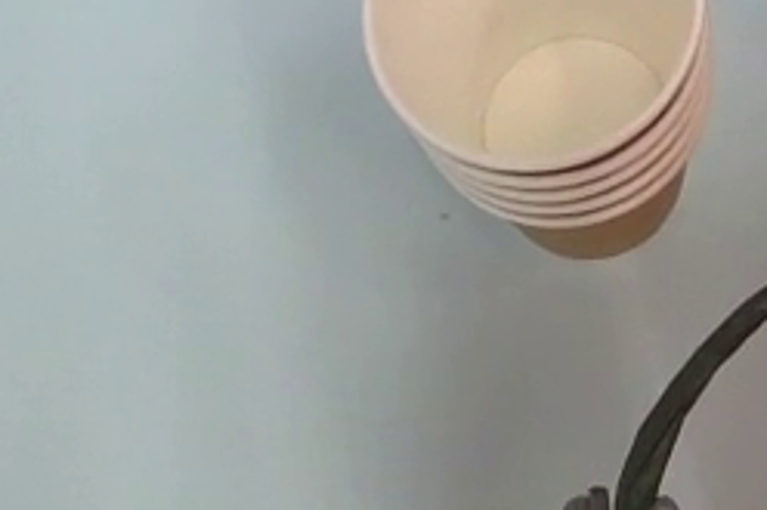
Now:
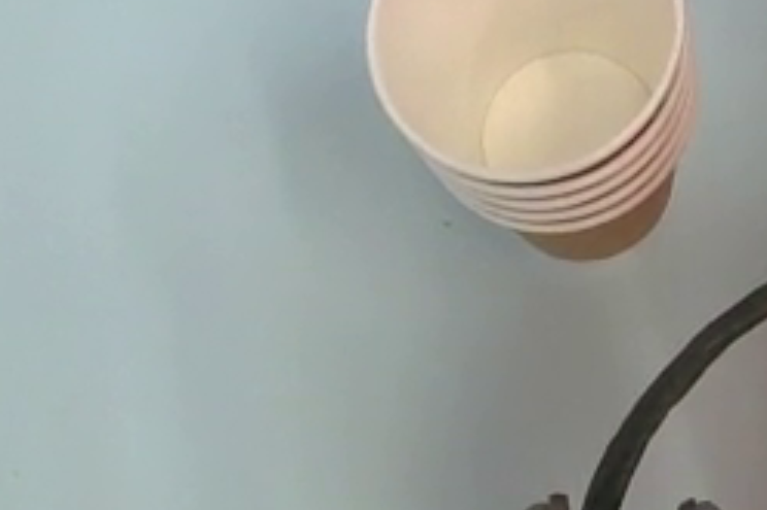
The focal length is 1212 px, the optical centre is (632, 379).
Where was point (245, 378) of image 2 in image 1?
[228, 372]
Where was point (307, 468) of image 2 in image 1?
[290, 468]
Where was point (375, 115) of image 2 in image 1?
[373, 100]
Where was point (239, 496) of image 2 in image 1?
[217, 495]
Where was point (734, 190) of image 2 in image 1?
[747, 190]
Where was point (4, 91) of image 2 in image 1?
out of view
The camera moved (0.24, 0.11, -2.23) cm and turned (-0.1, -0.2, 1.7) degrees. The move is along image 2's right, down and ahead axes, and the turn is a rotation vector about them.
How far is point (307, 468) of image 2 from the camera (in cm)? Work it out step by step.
Match in image 1: (290, 468)
Lens distortion: small
With the camera's turn undone = (290, 468) rotated by (0.1, 0.2, -1.7) degrees = (297, 476)
Disparity in x = 297 - 307 = -10 px
Pixels from centre = 297 - 632 = -335 px
Depth = (focal length * move right - pixels from centre * move ahead) / disparity = (1212 * 0.24 - (-335) * (-2.23)) / (-10) = (290.88 - 747.05) / (-10) = -456.17 / (-10) = 45.6 cm
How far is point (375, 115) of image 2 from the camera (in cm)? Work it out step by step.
Match in image 1: (373, 100)
Lens distortion: small
With the camera's turn undone = (373, 100) rotated by (0.1, 0.2, -1.7) degrees = (369, 106)
Disparity in y = 106 - 115 = -9 px, too small to triangulate
Depth ~ 47.7 cm
